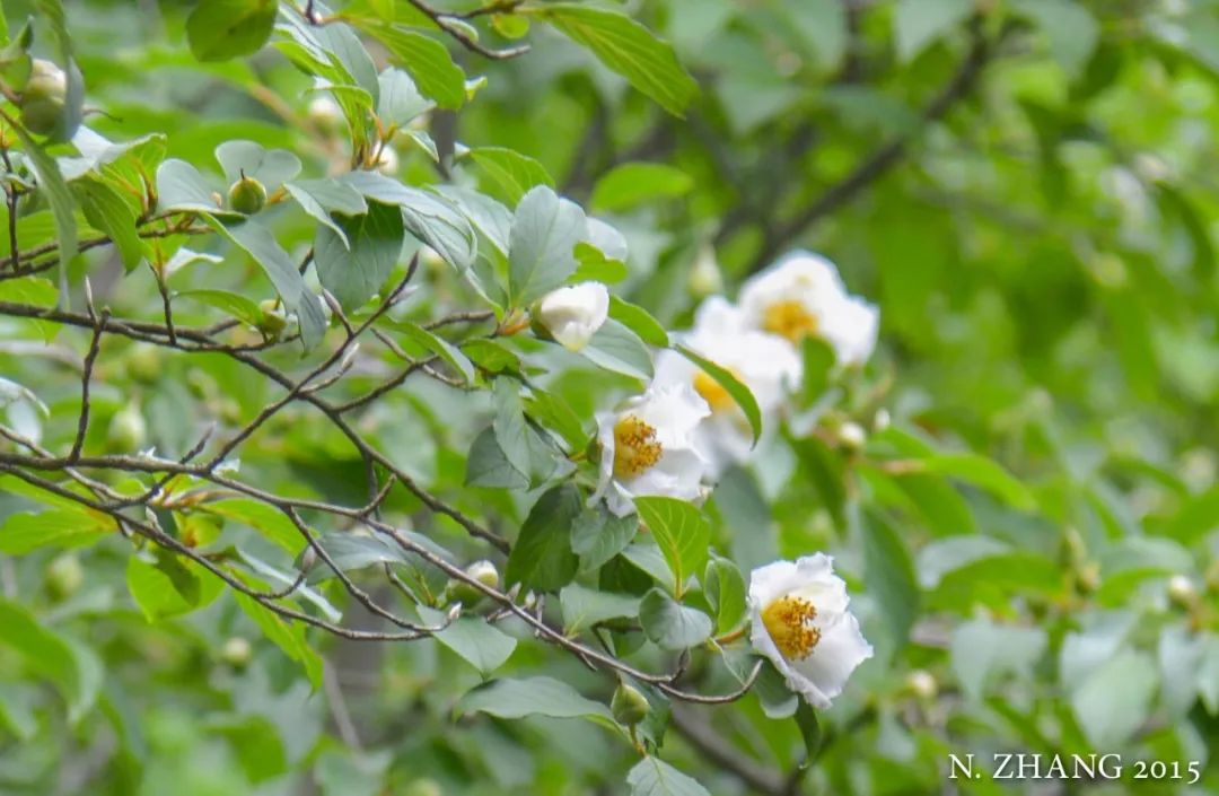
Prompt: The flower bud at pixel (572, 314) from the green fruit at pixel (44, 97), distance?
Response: around 18.3 cm

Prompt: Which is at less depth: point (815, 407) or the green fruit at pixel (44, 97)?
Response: the green fruit at pixel (44, 97)

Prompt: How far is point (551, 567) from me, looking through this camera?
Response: around 76.9 cm

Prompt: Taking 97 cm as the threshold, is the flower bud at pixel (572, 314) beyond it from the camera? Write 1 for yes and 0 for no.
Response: 0

